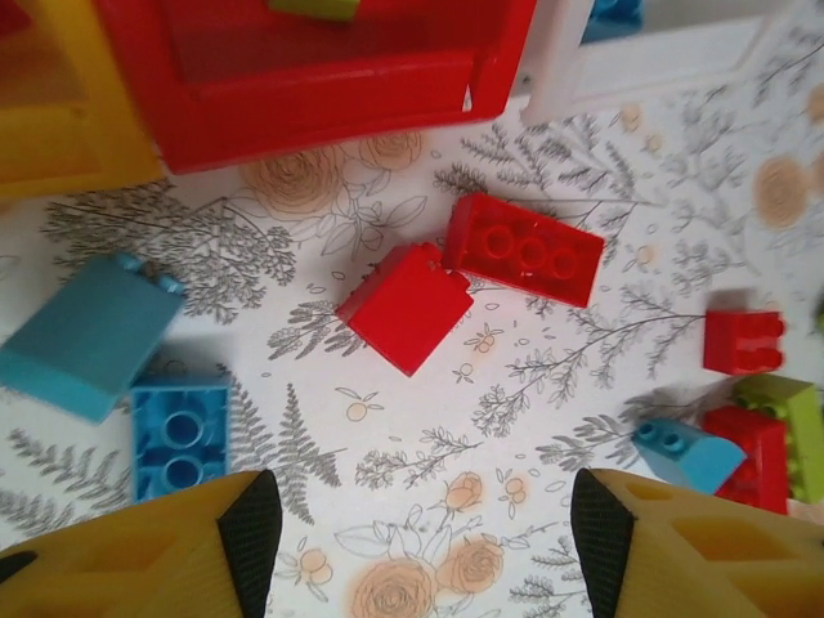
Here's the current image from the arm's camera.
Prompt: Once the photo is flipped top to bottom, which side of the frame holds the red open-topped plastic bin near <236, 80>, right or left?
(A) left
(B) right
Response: (A) left

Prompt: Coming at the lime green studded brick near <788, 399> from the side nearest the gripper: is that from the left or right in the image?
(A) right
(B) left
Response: (B) left

